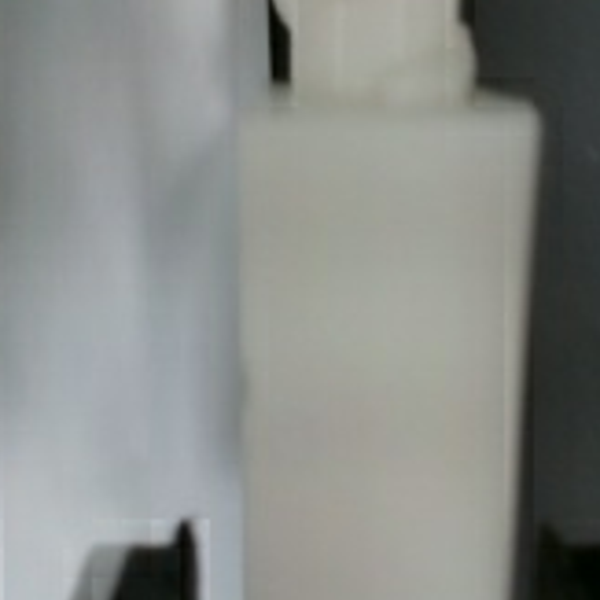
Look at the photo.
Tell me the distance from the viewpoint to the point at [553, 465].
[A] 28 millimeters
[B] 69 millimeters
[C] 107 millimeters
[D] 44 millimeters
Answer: C
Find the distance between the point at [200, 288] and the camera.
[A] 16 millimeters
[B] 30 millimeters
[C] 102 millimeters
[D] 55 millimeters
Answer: C
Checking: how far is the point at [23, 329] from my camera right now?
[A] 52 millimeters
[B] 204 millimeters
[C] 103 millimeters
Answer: C
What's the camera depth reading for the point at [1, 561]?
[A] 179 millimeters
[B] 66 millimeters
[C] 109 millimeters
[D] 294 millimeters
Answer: C
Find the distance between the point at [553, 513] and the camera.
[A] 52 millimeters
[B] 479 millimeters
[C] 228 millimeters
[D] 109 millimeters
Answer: D
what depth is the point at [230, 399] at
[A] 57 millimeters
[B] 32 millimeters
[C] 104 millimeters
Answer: C
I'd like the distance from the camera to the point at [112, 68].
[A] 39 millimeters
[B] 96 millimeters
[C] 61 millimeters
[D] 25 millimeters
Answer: B
